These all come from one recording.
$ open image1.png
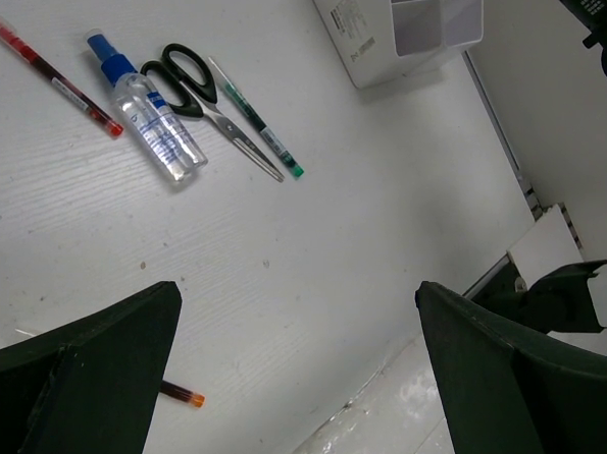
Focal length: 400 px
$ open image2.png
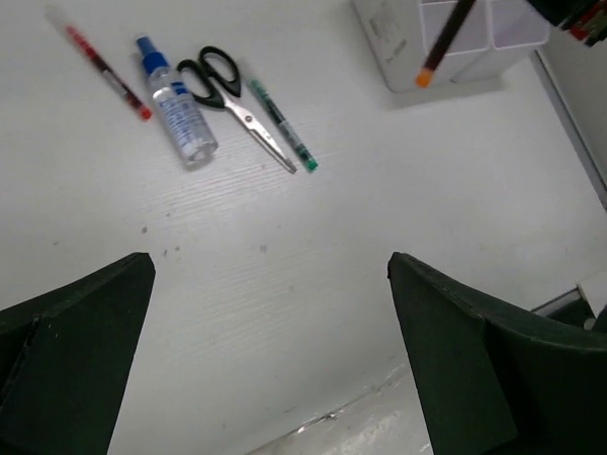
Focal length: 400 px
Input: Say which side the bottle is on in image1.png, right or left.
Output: left
